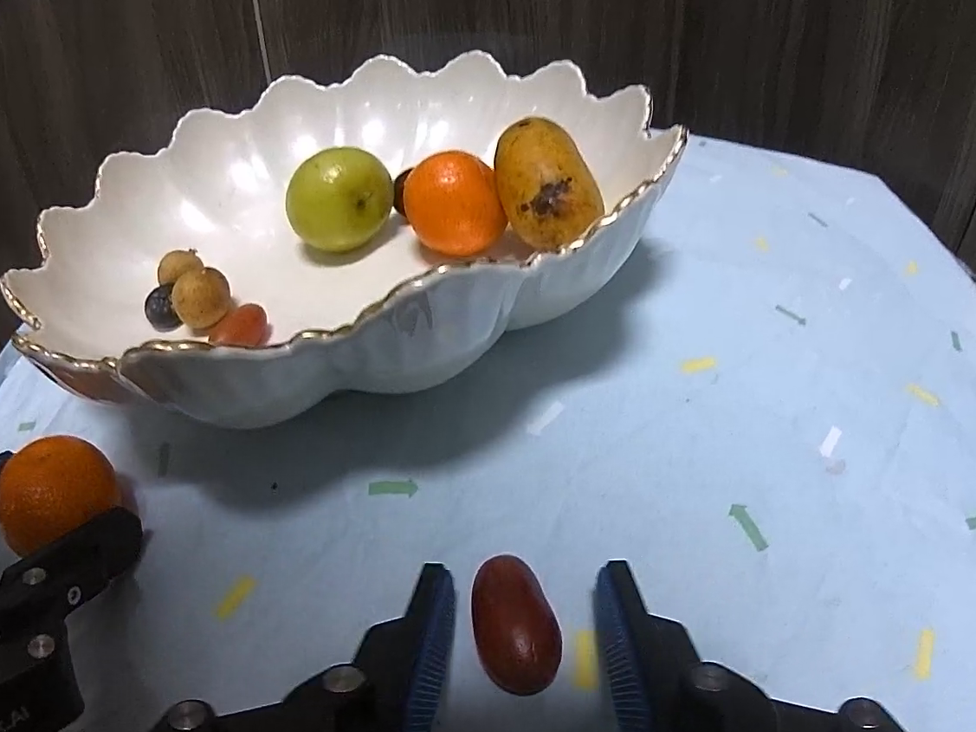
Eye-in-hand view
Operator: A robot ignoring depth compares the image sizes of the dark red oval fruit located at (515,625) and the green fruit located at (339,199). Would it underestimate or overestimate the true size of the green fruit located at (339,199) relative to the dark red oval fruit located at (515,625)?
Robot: Underestimate
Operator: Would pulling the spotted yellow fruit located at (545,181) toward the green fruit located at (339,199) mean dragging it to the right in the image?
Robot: No
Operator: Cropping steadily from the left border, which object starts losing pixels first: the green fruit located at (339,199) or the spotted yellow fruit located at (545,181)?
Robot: The green fruit
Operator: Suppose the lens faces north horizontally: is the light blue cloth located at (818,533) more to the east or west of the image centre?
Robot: East
